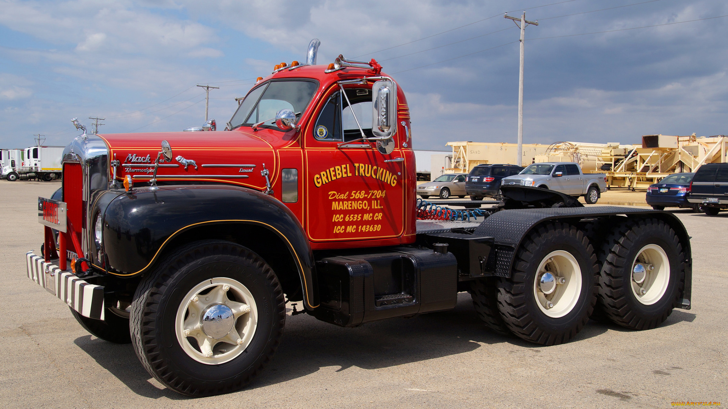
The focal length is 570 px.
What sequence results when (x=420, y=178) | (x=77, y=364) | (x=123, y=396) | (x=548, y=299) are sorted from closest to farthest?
(x=123, y=396), (x=77, y=364), (x=548, y=299), (x=420, y=178)

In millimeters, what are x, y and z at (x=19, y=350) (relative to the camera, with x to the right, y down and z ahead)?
(-2897, 1231, 4770)

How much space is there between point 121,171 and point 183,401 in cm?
164

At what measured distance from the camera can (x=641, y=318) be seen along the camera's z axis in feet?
18.6

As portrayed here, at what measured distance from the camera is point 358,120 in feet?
16.0

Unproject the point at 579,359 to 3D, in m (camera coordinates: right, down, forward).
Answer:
(1.81, 1.30, 4.76)

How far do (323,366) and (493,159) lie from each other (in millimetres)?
35512

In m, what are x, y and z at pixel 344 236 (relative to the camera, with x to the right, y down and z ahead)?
(-0.17, 0.27, 4.71)

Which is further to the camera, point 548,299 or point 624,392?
point 548,299

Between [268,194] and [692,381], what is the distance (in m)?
3.44

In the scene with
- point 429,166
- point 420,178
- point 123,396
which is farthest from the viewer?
point 429,166

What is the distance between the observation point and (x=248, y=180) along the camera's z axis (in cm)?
431

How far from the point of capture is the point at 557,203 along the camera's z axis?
644 cm

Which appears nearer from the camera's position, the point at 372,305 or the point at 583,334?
the point at 372,305

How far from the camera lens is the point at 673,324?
5969mm

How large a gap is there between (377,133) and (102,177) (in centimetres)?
201

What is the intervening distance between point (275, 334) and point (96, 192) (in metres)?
1.61

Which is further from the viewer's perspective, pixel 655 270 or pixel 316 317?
pixel 655 270

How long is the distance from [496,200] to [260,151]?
3.85 m

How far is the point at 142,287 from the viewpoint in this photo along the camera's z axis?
3668 mm

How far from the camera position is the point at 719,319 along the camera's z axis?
6035 mm

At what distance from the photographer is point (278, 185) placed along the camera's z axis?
14.5 ft

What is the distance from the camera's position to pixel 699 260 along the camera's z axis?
9.91 meters
